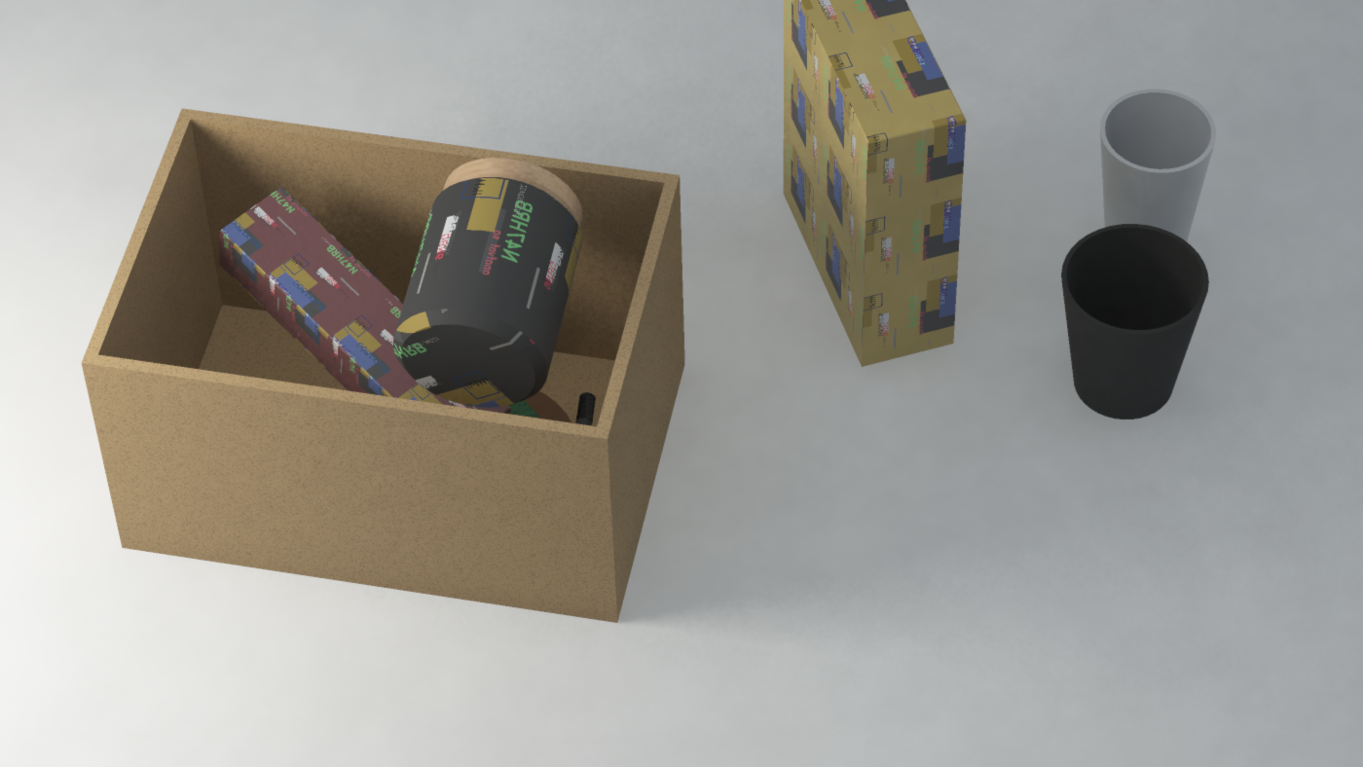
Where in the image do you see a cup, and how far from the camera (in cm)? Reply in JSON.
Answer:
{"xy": [1155, 159], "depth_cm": 233.3}

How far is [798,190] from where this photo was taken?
2345 mm

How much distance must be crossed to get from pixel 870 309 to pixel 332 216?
32.8cm

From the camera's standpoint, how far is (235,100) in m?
2.454

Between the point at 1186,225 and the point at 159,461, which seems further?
the point at 1186,225

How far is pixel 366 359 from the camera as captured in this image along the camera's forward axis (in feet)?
7.044

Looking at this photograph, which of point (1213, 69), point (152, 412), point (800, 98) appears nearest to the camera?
point (152, 412)

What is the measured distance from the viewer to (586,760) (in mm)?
2117

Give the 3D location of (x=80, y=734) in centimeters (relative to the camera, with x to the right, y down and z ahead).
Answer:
(-34.2, 20.0, 213.5)

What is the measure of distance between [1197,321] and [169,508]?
61.3cm

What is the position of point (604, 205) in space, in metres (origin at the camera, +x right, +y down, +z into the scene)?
(-0.045, -0.104, 2.194)

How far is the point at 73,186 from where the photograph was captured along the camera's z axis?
2408 mm

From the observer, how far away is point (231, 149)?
7.290ft

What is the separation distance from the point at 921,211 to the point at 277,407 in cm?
40.1

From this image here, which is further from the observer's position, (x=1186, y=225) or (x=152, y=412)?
(x=1186, y=225)

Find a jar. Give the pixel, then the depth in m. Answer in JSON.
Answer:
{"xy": [491, 283], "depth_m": 2.079}

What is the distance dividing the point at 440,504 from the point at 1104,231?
1.430ft

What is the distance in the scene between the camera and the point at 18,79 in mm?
2471

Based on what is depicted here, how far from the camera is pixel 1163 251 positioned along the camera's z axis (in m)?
2.245
